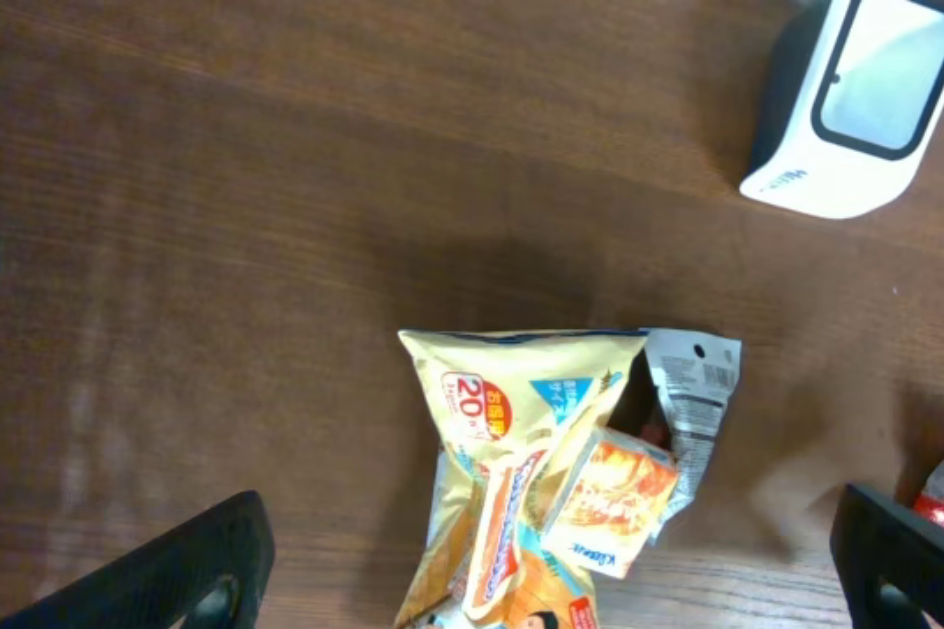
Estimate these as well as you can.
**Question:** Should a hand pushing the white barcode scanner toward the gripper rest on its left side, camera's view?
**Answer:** No.

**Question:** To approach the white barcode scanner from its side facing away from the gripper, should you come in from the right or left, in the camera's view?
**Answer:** Right.

